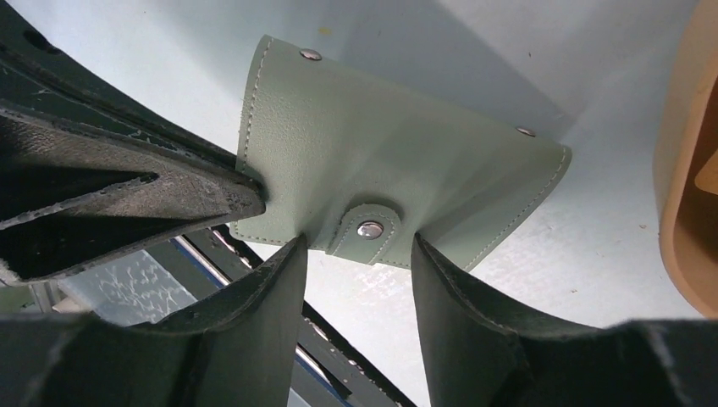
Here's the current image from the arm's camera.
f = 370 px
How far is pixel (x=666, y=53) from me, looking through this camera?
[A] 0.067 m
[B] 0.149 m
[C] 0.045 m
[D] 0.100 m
D
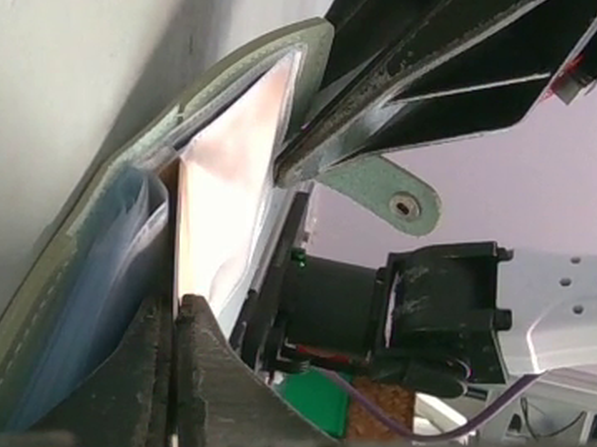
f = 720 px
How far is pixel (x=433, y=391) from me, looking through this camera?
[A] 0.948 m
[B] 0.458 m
B
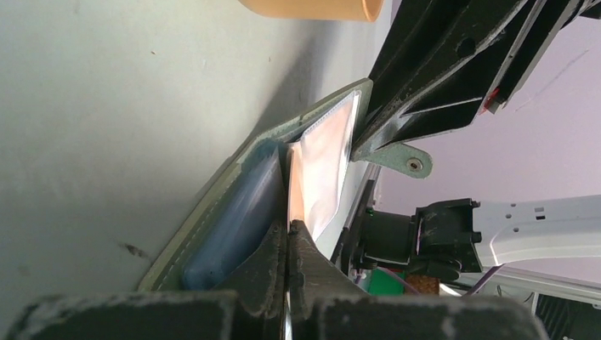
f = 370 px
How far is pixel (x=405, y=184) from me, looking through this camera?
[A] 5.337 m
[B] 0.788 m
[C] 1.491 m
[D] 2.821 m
B
